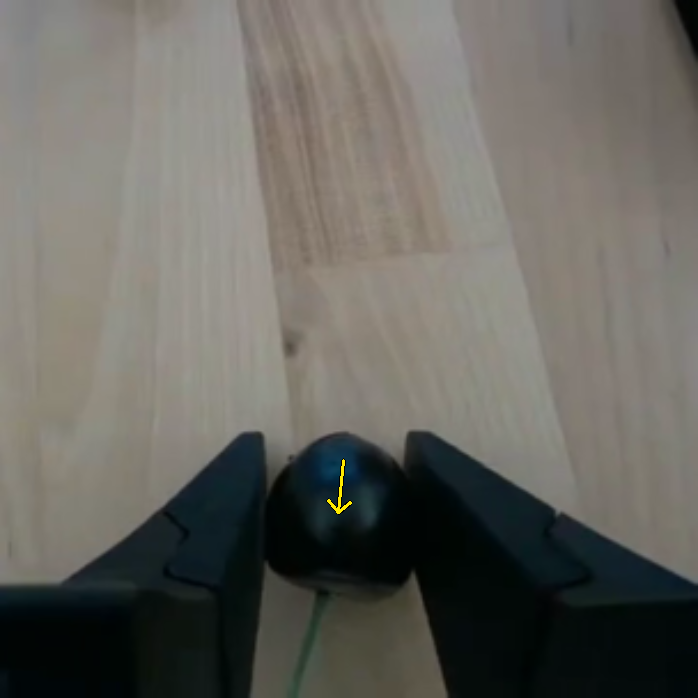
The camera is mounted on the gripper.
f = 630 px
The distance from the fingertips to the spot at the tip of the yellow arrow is 0.8 in.
